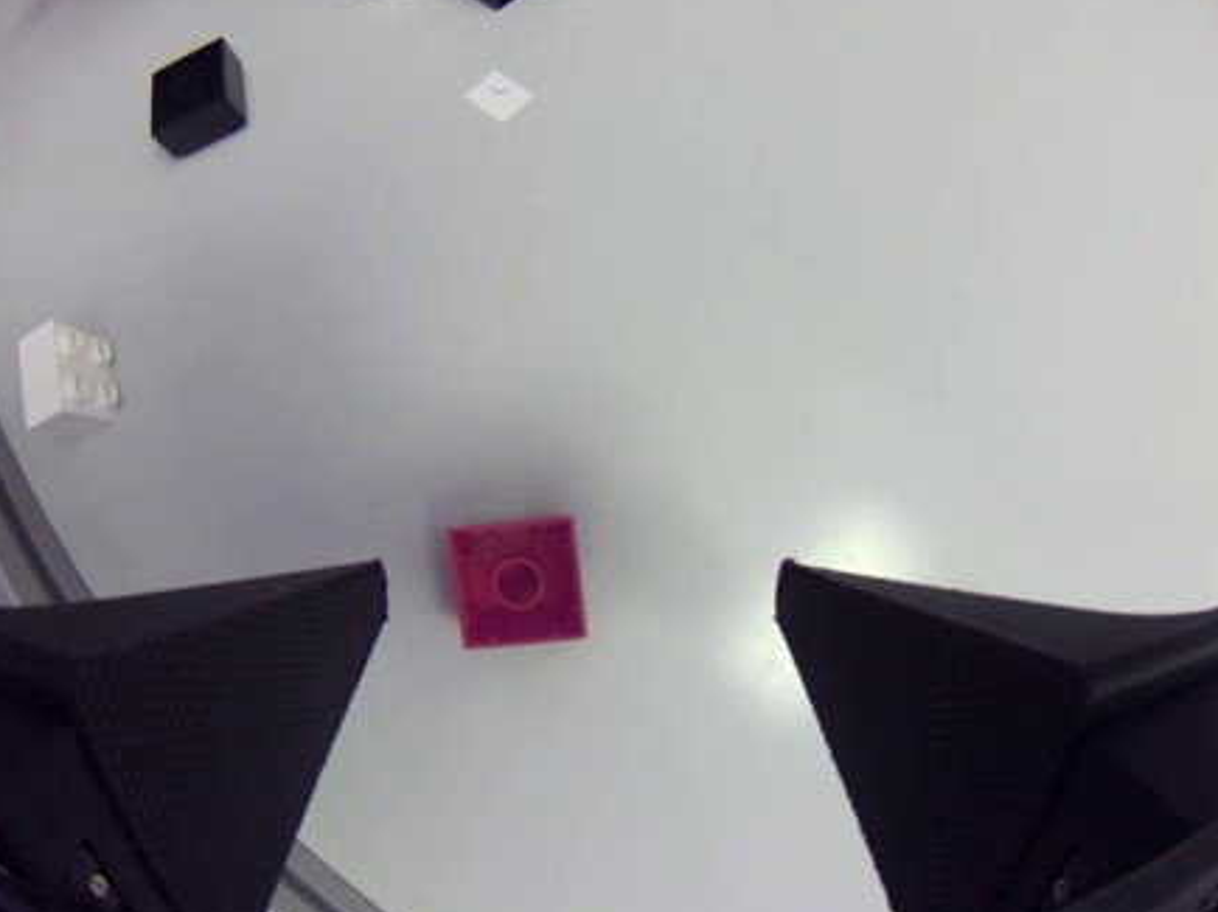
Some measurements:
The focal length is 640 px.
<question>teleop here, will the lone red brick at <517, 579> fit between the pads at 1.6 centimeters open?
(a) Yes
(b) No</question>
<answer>b</answer>
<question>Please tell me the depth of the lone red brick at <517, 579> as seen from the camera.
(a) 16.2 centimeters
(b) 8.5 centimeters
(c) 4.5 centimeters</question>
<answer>a</answer>
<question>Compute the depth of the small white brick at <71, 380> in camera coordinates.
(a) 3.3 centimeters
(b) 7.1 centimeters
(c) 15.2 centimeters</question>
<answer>c</answer>
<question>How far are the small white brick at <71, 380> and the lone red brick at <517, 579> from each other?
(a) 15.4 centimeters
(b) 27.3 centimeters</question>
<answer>a</answer>
